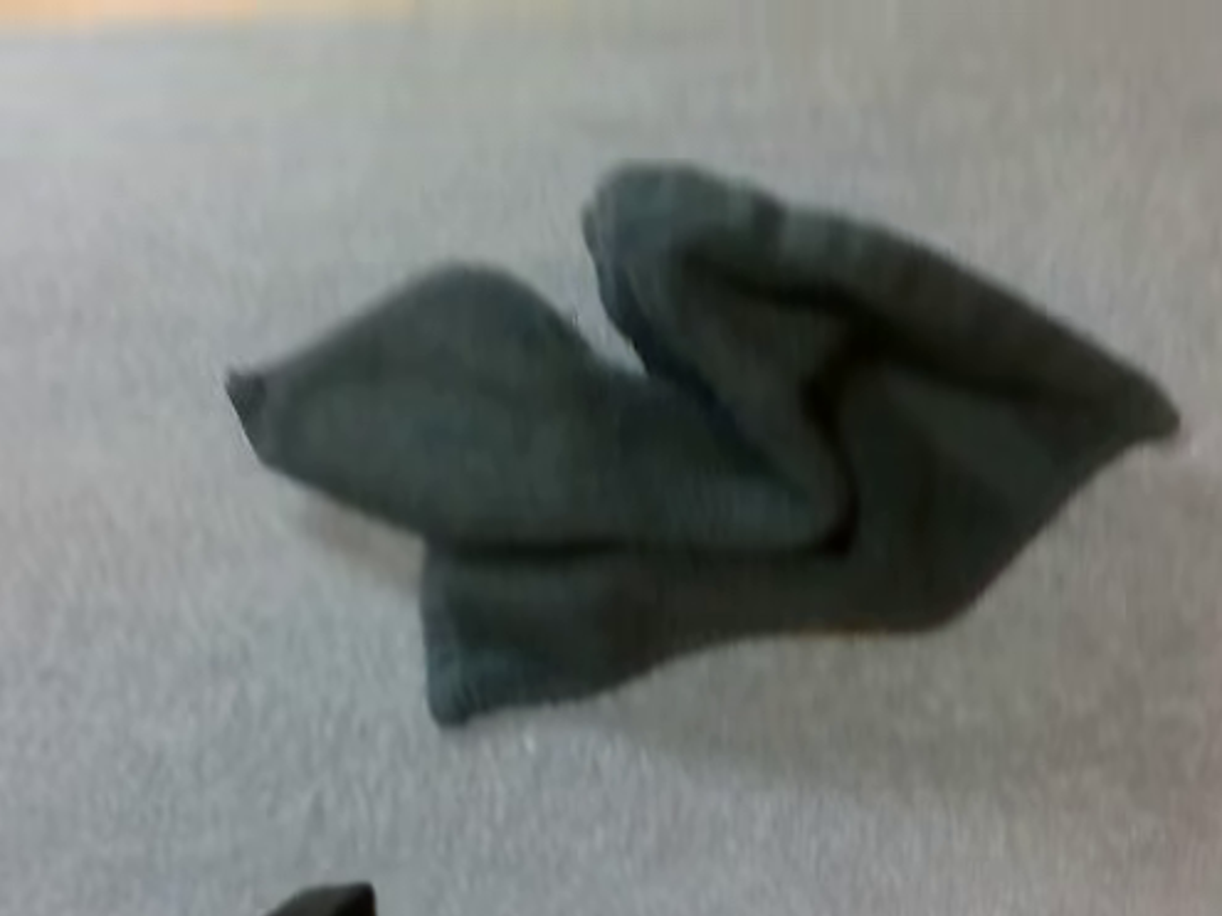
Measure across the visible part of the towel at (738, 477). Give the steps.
Real size ≈ 13.6 cm
Opposite edges: (592, 201), (819, 628)
Size in the image = √((819 - 592)² + (628 - 201)²) = 484 px
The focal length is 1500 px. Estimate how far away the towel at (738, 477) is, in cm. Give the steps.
Distance = focal length · real size / size in the image = 1500 · 13.6 / 484 = 42.1 cm
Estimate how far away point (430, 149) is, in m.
0.59
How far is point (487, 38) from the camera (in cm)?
62.4
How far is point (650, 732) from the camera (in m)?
0.44
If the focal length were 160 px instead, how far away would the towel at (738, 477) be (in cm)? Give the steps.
Distance = focal length · real size / size in the image = 160 · 13.6 / 484 = 4.5 cm
